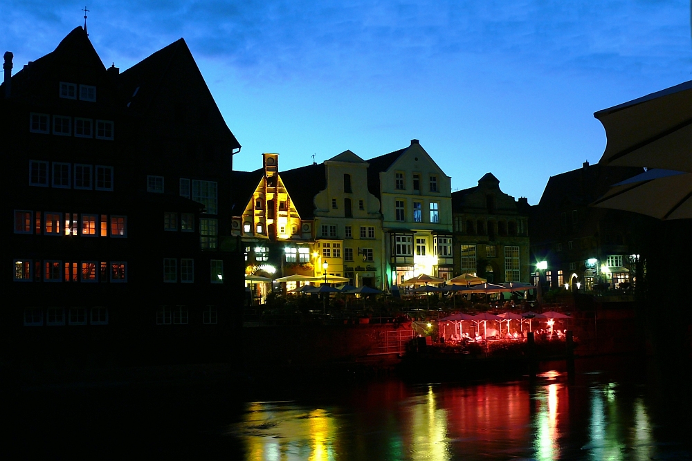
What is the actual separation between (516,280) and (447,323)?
2330 cm

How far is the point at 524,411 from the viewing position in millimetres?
32375

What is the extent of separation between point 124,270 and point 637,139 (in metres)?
38.4

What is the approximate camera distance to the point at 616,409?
32.3 m

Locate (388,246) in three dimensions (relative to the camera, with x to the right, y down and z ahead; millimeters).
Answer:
(3384, 1266, 66125)

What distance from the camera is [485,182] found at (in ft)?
237

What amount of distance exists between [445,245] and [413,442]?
4374 centimetres

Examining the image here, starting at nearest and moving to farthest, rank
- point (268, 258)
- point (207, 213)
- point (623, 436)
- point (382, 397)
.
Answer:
point (623, 436) → point (382, 397) → point (207, 213) → point (268, 258)

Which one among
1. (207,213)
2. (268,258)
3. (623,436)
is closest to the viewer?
(623,436)

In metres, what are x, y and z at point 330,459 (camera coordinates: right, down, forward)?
(-0.43, 6.42, 23.22)

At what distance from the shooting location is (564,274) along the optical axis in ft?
258

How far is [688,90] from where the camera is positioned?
5734 mm

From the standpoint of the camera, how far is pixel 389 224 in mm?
66312

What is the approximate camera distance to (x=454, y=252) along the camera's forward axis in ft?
228

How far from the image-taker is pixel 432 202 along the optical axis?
226ft

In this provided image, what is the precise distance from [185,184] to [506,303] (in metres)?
22.6

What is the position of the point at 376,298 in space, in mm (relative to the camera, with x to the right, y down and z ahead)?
(1986, 4521, 54875)

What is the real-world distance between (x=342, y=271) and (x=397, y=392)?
24.2 metres

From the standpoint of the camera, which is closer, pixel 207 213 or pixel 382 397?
pixel 382 397

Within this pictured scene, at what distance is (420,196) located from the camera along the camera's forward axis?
68125 mm

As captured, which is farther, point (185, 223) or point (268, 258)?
point (268, 258)

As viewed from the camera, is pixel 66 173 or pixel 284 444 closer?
pixel 284 444

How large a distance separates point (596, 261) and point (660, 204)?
67889 mm
